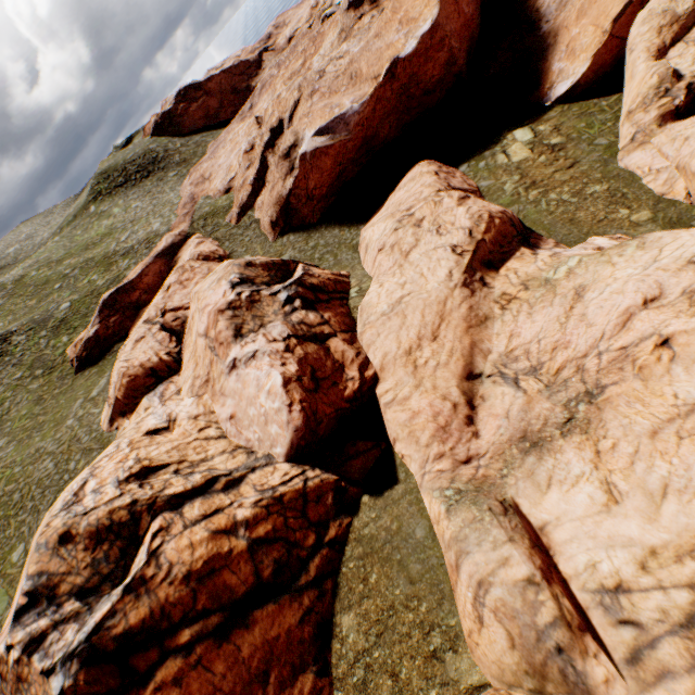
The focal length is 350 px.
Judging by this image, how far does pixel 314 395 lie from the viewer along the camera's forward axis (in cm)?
1727

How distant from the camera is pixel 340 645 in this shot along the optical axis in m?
13.5

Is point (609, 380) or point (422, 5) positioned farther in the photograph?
point (422, 5)

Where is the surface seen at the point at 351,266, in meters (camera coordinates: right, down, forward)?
(0.30, -6.42, 27.58)

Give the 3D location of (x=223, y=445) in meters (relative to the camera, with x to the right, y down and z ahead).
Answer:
(-6.82, 5.39, 19.05)

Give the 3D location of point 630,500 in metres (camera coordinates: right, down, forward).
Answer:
(9.30, 5.02, 11.43)

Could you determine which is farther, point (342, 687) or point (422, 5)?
point (422, 5)

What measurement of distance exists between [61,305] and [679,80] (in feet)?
187

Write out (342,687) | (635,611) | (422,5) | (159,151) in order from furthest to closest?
(159,151) → (422,5) → (342,687) → (635,611)

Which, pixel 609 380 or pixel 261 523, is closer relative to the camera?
pixel 609 380

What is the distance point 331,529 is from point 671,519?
12.1 meters

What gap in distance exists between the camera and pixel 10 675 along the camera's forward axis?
11.9 meters

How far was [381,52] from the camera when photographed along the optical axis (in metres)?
33.1

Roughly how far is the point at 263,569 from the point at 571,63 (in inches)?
1626

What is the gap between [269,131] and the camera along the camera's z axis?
3859 cm

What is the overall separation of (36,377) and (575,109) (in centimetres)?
5327

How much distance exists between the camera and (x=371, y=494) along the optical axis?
16.4 metres

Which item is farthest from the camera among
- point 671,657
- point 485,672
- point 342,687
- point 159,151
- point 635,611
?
point 159,151

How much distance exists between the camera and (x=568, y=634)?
10.0m

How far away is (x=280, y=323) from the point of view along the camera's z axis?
19812 mm

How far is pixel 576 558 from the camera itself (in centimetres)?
1165

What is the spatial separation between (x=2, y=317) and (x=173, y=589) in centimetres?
4779

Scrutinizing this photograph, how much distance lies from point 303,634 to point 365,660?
2.48m
